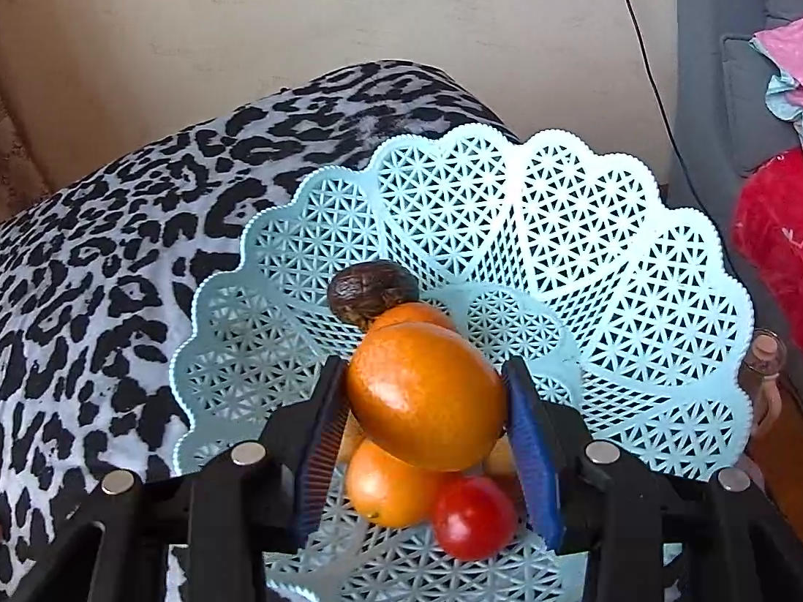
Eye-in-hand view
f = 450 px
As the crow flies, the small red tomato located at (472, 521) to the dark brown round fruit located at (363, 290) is 4 inches.
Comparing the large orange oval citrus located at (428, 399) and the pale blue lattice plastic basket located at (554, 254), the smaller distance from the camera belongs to the large orange oval citrus.
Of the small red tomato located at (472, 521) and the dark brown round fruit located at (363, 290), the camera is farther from the dark brown round fruit.
